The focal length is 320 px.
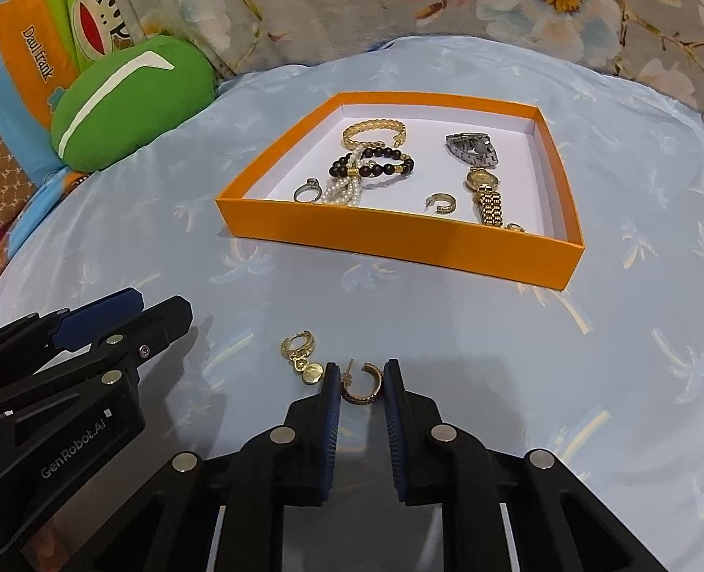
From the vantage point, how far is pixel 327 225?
16.7 cm

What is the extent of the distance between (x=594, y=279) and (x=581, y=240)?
0.04m

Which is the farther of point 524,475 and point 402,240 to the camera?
point 402,240

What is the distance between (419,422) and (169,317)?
0.357 feet

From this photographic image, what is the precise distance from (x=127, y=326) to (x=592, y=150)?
1.203ft

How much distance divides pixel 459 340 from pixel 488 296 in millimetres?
29

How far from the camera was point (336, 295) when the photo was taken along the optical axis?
0.524ft

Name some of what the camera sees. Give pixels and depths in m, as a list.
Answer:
- blue sheet (620, 361): 0.109 m

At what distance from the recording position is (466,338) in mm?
133

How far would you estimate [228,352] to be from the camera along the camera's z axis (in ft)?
0.48

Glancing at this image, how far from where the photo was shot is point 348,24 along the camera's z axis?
1.266ft

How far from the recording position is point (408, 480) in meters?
0.06

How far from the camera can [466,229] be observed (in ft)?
0.45

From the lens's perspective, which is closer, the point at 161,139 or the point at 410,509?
the point at 410,509

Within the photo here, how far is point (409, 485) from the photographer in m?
0.06

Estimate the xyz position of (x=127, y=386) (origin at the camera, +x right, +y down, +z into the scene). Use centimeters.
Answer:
(-6.2, 2.7, 7.0)

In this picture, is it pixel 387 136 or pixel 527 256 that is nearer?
pixel 527 256

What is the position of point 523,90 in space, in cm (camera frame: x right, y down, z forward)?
(19.6, -22.9, 28.3)
